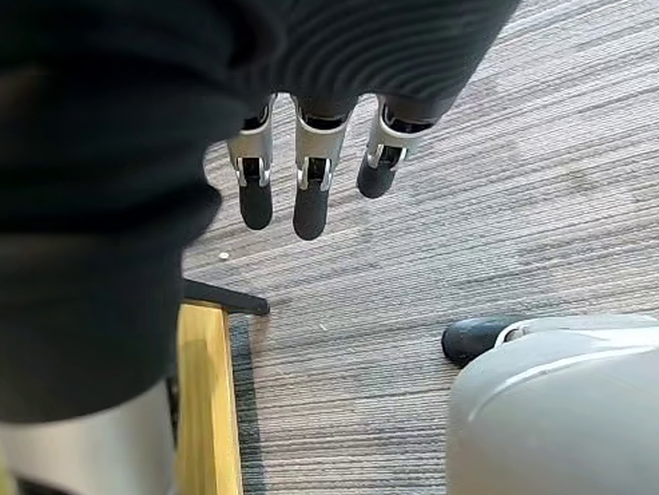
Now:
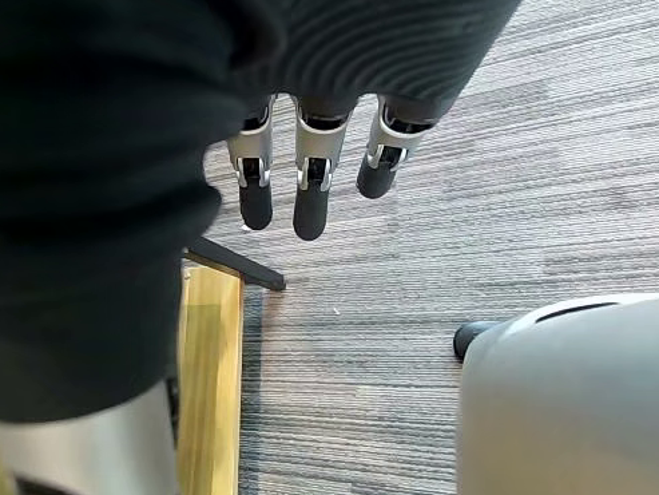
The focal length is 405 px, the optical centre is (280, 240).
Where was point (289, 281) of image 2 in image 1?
[272, 304]
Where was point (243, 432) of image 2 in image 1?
[246, 464]
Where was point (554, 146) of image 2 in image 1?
[510, 139]
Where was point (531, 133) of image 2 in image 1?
[486, 129]
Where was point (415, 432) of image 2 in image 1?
[417, 440]
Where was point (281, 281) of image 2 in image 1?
[264, 305]
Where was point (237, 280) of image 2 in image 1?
[219, 312]
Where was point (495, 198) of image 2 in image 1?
[461, 196]
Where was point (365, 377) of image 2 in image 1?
[361, 391]
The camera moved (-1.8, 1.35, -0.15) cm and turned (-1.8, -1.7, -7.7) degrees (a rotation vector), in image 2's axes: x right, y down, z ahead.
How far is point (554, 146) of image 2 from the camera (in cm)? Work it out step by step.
Same point in image 1: (510, 139)
Lens distortion: small
Corrected for the turn = (510, 139) rotated by (1.8, 1.7, 7.7) degrees = (541, 157)
Disparity in x = 541 - 554 = -13 px
Pixels from centre = 541 - 280 = 261 px
Depth = (focal length * move right - pixels from centre * move ahead) / disparity = (405 * (-1.8) - 261 * (-0.15)) / (-13) = (-729 - (-39.15)) / (-13) = -689.85 / (-13) = 53.1 cm
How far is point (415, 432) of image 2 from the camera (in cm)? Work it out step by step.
Same point in image 1: (417, 440)
Lens distortion: small
Corrected for the turn = (417, 440) rotated by (1.8, 1.7, 7.7) degrees = (401, 443)
Disparity in x = 401 - 415 = -14 px
Pixels from centre = 401 - 280 = 121 px
Depth = (focal length * move right - pixels from centre * move ahead) / disparity = (405 * (-1.8) - 121 * (-0.15)) / (-14) = (-729 - (-18.15)) / (-14) = -710.85 / (-14) = 50.8 cm
